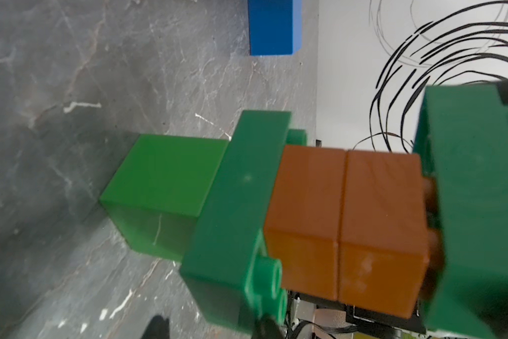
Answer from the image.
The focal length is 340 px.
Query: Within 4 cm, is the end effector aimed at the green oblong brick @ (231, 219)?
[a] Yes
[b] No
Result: [a]
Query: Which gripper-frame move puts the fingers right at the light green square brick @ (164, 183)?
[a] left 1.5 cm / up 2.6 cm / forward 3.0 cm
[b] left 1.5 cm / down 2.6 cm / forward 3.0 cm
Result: [a]
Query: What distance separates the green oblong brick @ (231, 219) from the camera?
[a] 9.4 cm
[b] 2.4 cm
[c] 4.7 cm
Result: [a]
